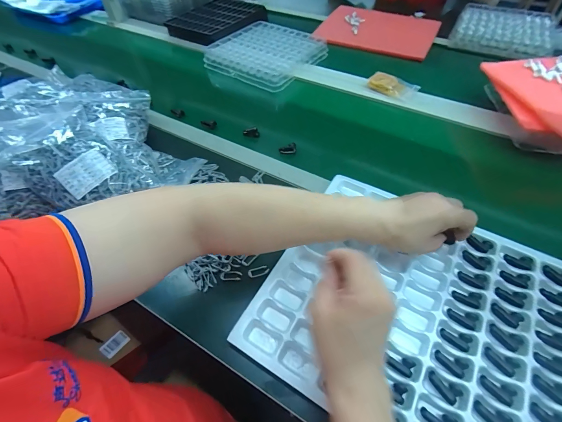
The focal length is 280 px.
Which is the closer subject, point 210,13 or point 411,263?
point 411,263

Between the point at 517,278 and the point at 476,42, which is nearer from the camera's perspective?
the point at 517,278

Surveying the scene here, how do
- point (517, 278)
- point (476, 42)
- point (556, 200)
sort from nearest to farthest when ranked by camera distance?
point (517, 278), point (556, 200), point (476, 42)

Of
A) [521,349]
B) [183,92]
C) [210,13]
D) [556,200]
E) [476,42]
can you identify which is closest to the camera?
[521,349]

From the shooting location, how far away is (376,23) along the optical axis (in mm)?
961

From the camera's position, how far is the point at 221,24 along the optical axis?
0.896 meters

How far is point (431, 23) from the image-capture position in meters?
0.923

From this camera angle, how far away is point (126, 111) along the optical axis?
545 mm

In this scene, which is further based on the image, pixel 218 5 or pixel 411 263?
pixel 218 5

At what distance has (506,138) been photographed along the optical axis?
585mm

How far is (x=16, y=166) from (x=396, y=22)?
1.106 metres

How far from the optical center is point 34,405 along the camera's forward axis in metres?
0.184

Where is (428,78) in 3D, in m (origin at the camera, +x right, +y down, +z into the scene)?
(0.428, -0.383, 0.813)

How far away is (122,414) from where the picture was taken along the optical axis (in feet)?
0.819

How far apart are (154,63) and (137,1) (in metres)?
0.188

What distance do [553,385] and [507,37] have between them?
2.858 feet

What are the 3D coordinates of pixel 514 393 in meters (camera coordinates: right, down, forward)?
(0.259, 0.202, 0.311)

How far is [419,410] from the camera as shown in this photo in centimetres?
30.8

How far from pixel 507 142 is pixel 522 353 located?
1.479 ft

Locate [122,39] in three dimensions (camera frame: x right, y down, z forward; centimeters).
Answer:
(-58.1, -62.8, 103.3)

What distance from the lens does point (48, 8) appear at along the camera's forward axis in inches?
39.58

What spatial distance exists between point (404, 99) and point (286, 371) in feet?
2.072

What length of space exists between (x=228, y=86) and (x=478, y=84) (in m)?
0.691
